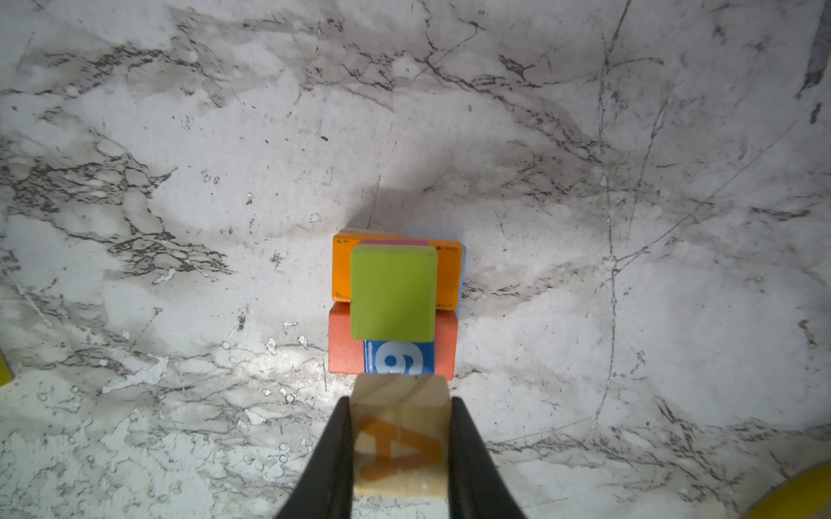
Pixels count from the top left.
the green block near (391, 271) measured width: 3 centimetres.
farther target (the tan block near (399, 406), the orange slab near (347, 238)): The orange slab.
